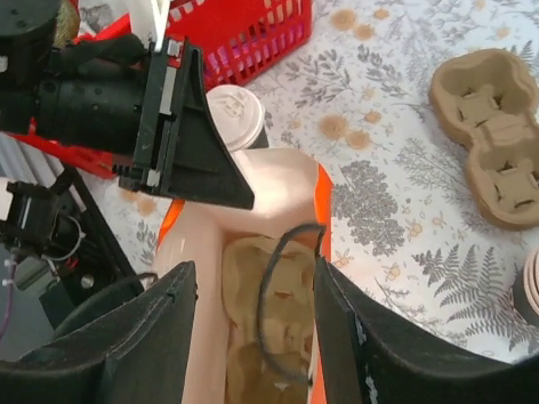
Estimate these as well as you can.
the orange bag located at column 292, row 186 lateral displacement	right: 2.6 centimetres
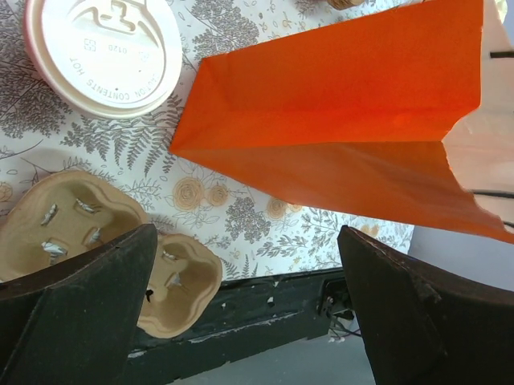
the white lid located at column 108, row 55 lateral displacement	left: 8.3 centimetres
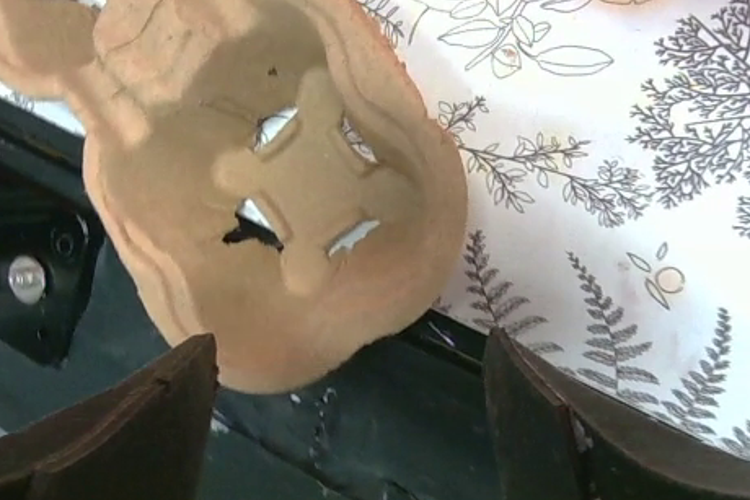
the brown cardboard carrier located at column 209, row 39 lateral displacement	left: 3.9 centimetres
